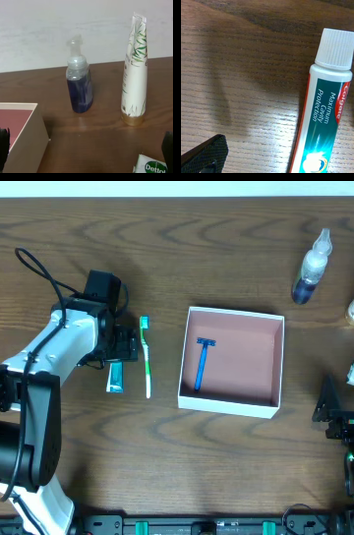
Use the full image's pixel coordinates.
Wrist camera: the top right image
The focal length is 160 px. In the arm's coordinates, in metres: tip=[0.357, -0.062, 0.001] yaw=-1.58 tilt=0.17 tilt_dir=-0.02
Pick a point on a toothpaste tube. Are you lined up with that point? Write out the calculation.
Toothpaste tube: at (323, 110)
Spot straight below the gripper: (286, 131)
Error right in the picture ~ 0.018 m
Error up in the picture ~ 0.026 m
Picture right, in the arm's axes = (cos(yaw), sin(yaw)) = (cos(-1.58), sin(-1.58)) = (-0.009, -1.000)
Picture up, in the arm's axes = (-sin(yaw), cos(yaw)) = (1.000, -0.009)
Move = error right * picture right + error up * picture up = 0.018 * (-0.009, -1.000) + 0.026 * (1.000, -0.009) = (0.026, -0.018) m
New position = tip + move = (0.357, -0.062) + (0.026, -0.018) = (0.383, -0.080) m
Distance to move = sqrt(0.026**2 + (-0.018)**2) = 0.032 m
Lined up (within 0.02 m)? 0.032 >= 0.02, so no
